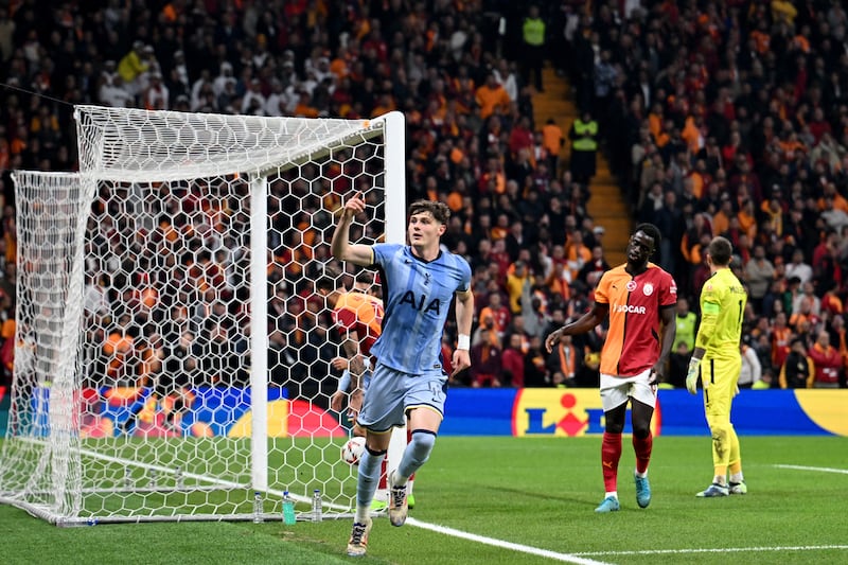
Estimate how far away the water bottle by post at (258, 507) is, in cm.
1820.3
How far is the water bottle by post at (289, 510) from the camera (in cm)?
1793.7
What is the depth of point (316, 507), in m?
18.41
